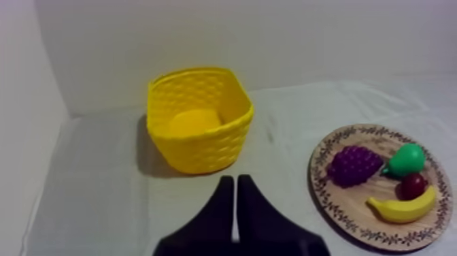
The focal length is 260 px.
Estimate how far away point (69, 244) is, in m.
0.371
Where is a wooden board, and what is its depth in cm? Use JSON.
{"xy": [397, 237], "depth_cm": 34.8}
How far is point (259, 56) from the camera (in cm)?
67.3
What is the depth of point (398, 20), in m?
0.662
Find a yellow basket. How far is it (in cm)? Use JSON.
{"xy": [203, 87], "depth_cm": 62.2}
